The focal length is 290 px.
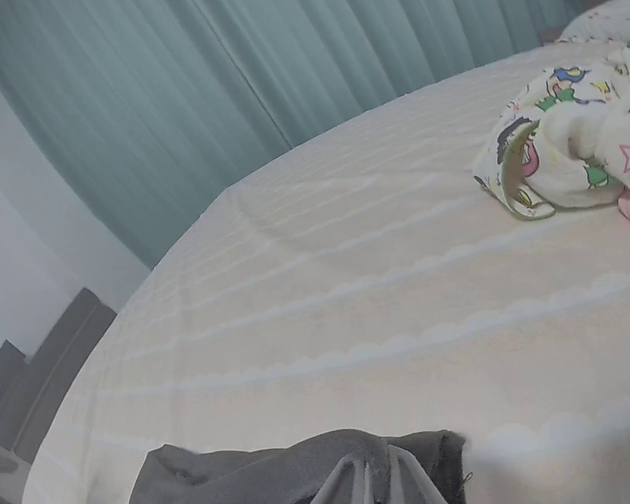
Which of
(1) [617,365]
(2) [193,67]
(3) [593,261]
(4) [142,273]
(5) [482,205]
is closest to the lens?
(1) [617,365]

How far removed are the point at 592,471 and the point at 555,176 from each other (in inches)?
7.57

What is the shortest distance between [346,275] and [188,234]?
969 mm

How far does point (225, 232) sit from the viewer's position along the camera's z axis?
72.0 cm

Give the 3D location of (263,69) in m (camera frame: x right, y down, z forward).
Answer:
(-0.273, -0.893, 1.366)

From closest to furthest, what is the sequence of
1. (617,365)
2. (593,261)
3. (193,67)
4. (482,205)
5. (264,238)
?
(617,365), (593,261), (482,205), (264,238), (193,67)

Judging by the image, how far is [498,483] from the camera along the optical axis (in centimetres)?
8.8

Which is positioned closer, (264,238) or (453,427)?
(453,427)

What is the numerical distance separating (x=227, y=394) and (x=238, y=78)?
157.3cm

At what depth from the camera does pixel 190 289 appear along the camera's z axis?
54.2cm

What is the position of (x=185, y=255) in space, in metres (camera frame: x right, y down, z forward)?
(-0.367, 0.004, 0.817)

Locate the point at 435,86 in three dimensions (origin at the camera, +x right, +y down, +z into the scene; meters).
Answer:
(0.386, -0.582, 0.899)

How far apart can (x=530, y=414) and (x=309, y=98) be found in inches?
61.61

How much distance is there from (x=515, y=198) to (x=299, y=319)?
0.717ft

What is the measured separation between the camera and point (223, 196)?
1.331 m

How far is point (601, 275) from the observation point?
0.129m

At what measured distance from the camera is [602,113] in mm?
137

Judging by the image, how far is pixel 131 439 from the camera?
0.290 m

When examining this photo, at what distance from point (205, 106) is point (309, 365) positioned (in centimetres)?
168.8

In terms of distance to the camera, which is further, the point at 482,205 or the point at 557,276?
the point at 482,205

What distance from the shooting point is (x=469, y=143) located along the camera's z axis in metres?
0.369

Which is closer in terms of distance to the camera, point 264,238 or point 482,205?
point 482,205

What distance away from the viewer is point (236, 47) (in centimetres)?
131.8
